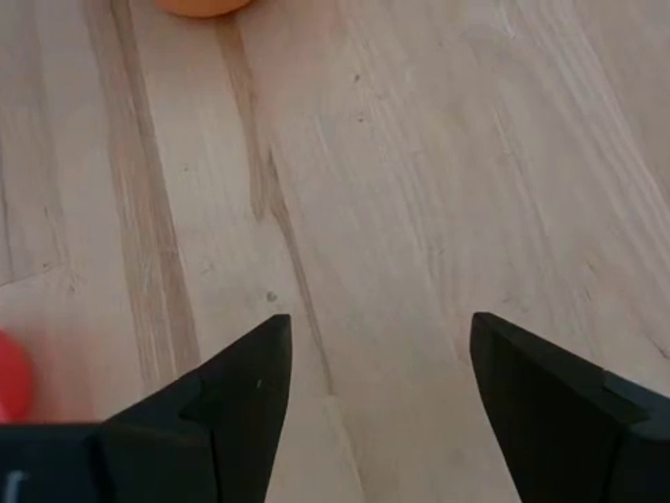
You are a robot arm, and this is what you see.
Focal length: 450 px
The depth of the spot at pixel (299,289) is 17.2cm.
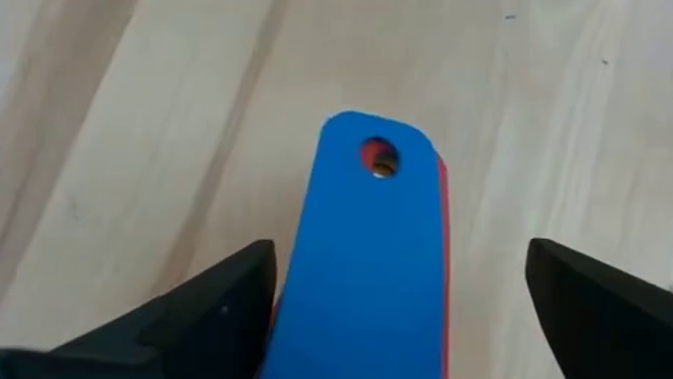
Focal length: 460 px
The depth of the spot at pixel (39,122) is 14.7cm.
